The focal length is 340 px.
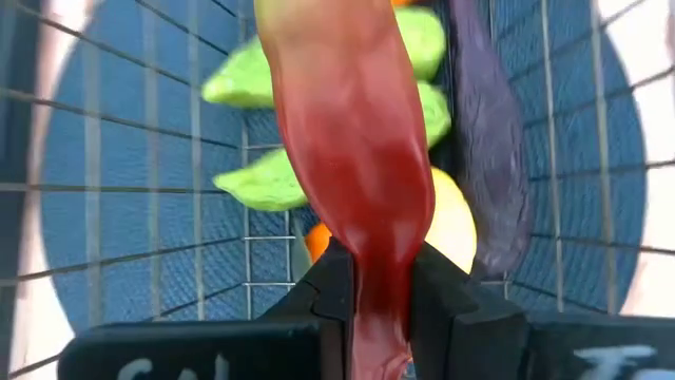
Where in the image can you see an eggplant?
[487,148]

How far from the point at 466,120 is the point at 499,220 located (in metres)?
0.051

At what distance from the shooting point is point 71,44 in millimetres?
236

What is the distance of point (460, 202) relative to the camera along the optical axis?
155 mm

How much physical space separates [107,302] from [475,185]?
0.241m

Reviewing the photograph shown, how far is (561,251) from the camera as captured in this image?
19.1 centimetres

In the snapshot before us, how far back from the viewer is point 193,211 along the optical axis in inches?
8.69

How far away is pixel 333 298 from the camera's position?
0.218 ft

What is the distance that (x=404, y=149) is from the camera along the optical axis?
85 millimetres

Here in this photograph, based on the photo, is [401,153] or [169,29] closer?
[401,153]

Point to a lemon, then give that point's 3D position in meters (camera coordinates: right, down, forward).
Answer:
[451,224], at (0.050, 0.014, 0.152)

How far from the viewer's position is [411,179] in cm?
8.6

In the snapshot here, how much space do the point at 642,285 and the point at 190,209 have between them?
27.1 centimetres

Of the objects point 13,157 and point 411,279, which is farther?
point 13,157

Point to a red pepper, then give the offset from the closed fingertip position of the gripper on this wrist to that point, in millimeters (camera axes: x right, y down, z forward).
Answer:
[353, 158], offset (-7, -28, -24)

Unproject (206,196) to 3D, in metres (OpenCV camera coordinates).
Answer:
(-0.087, 0.002, 0.220)

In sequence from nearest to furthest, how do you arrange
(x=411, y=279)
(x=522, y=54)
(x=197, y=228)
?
(x=411, y=279) → (x=522, y=54) → (x=197, y=228)

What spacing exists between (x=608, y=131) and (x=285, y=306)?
0.211 metres

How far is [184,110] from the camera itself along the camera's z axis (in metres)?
0.223

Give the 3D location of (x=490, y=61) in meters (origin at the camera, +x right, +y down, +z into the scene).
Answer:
(0.076, -0.066, 0.171)
